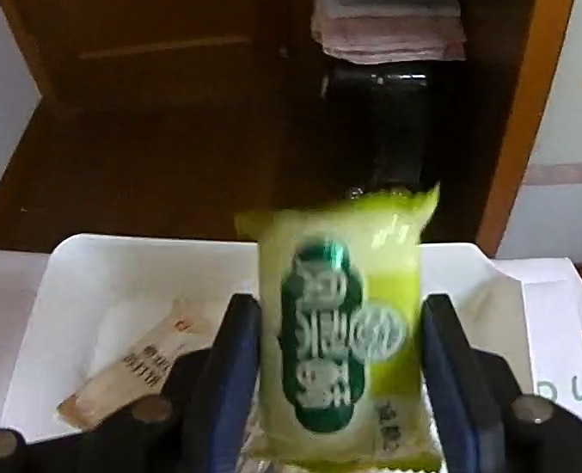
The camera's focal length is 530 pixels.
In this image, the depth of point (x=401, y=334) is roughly 11.4 cm.
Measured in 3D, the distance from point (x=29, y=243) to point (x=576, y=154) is 131.1 cm.
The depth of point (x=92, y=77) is 149.1 cm.
